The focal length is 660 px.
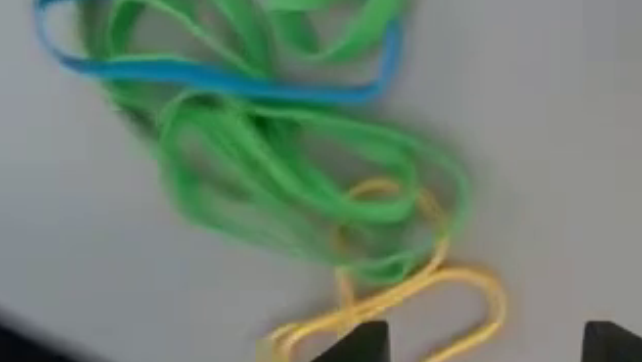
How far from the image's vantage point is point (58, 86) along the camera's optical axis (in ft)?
0.551

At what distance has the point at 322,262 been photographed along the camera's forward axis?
0.534 feet

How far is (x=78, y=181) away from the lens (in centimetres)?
17.6

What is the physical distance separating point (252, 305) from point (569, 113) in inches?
3.67

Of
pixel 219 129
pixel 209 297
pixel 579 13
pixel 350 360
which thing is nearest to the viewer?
pixel 350 360

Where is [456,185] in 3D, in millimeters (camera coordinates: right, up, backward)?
(31, -1, -150)

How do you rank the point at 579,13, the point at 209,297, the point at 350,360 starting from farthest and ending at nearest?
1. the point at 209,297
2. the point at 579,13
3. the point at 350,360

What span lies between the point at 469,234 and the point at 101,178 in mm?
92

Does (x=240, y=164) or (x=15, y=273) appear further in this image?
(x=15, y=273)

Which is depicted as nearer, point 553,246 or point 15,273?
point 553,246

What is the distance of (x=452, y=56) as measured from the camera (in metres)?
0.140

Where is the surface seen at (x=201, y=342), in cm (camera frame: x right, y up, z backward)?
(-3.2, -4.4, -18.5)

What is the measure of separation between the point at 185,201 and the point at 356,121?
0.153 feet

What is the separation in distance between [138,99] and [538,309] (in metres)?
0.106

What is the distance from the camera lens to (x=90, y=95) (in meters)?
0.166

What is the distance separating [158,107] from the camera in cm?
15.8

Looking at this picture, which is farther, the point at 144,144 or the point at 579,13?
the point at 144,144

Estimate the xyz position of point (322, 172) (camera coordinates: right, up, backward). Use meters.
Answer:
(0.001, 0.002, -0.153)

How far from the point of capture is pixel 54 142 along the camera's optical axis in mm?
174

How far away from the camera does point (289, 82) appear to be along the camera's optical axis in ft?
0.483

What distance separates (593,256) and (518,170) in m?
0.028

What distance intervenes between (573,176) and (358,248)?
0.052 meters

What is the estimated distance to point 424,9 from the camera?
0.453 ft
